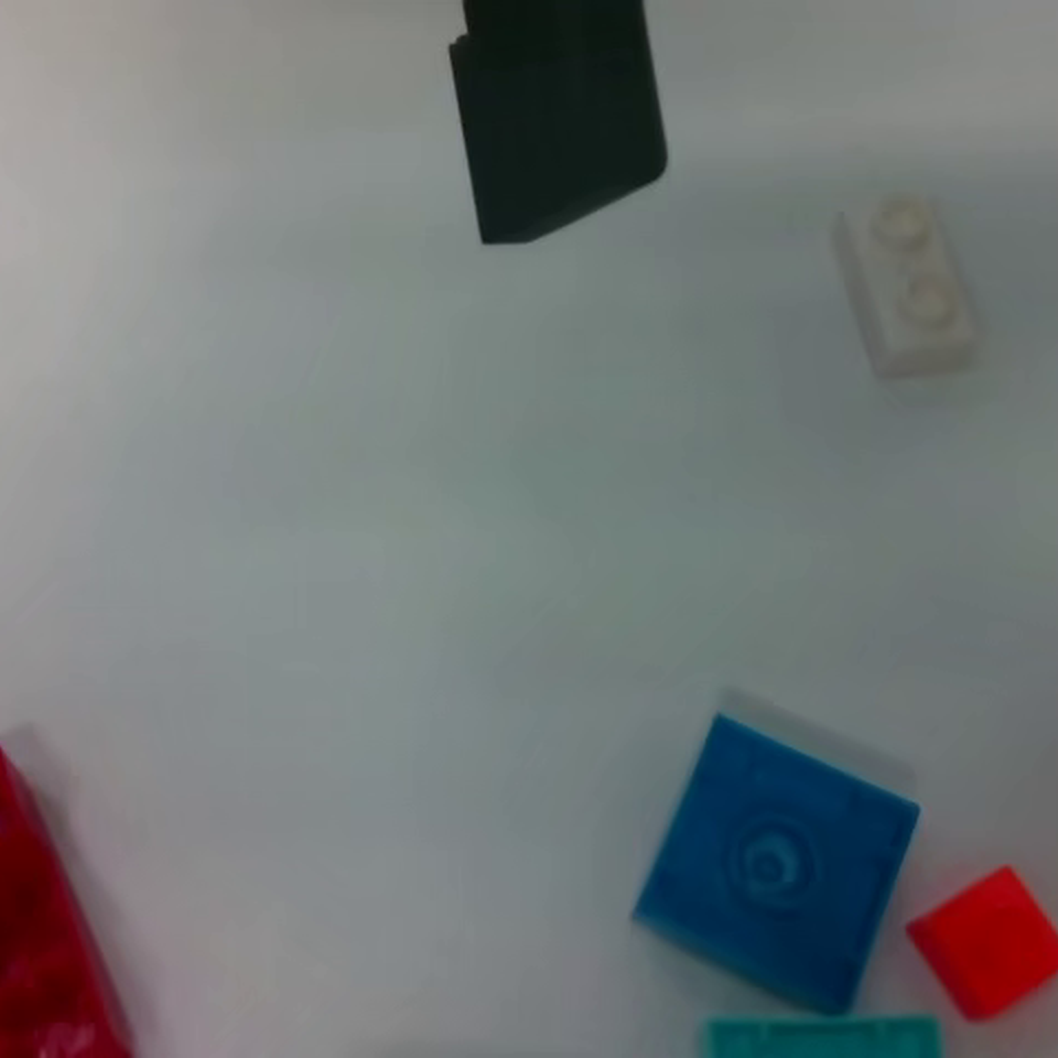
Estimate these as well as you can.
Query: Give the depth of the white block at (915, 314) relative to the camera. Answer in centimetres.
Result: 23.3 cm
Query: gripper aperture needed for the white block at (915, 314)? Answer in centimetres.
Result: 1.9 cm
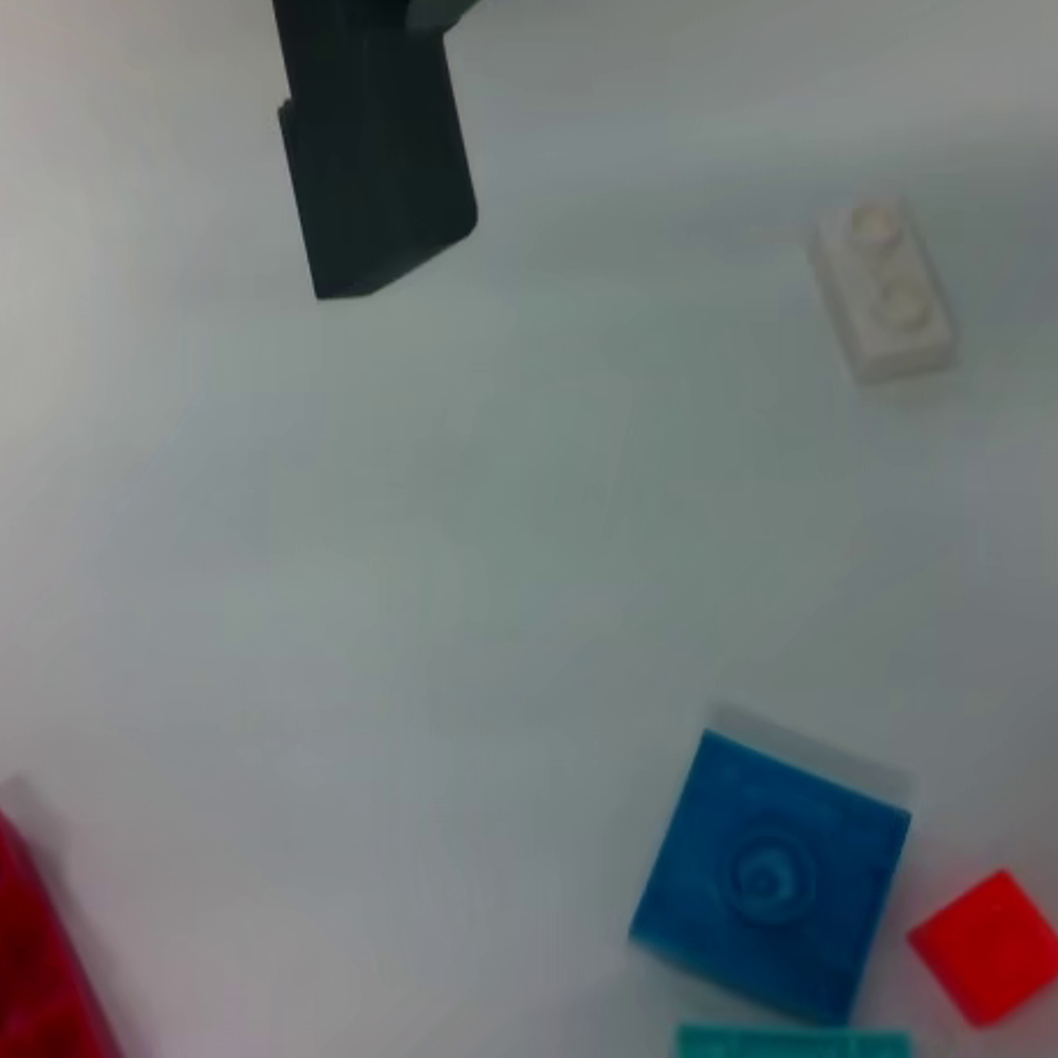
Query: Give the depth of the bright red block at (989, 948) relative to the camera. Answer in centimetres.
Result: 19.7 cm
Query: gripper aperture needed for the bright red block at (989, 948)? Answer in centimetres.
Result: 1.7 cm
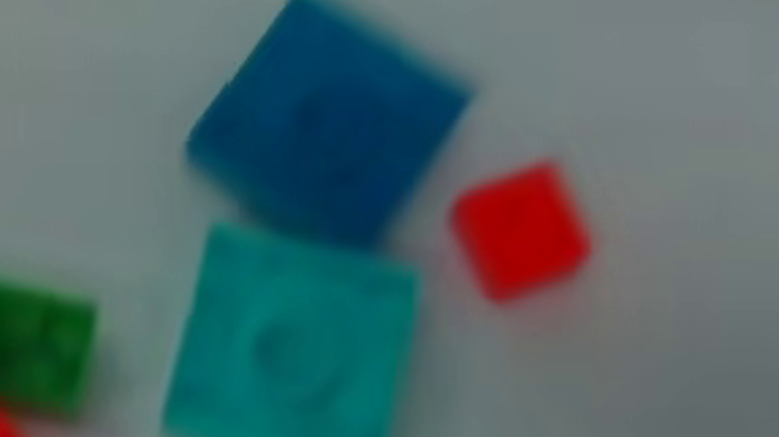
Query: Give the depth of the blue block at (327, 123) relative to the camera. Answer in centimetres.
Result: 24.7 cm
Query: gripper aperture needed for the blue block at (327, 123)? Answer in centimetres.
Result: 3.1 cm
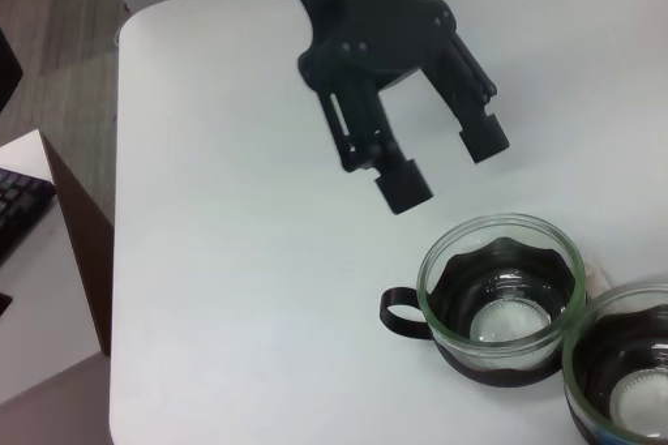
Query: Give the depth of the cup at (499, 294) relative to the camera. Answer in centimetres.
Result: 40.2 cm
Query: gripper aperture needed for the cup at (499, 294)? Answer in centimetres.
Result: 7.7 cm
